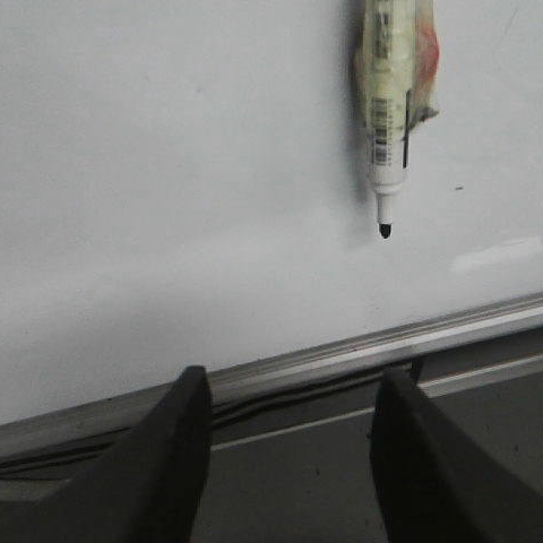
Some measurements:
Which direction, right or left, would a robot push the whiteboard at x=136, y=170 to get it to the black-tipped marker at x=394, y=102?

right

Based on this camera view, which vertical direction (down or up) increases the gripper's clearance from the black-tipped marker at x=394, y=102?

down

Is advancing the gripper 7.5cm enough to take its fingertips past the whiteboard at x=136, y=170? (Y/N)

N

